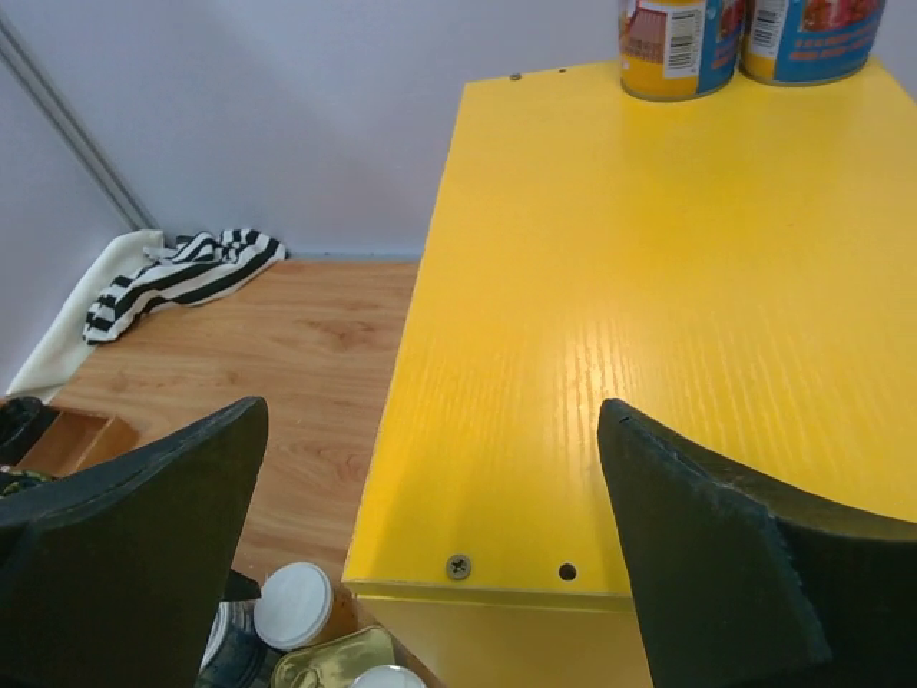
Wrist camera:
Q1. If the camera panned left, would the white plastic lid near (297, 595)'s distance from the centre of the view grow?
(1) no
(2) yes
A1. (1)

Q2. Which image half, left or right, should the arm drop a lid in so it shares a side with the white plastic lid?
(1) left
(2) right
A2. (1)

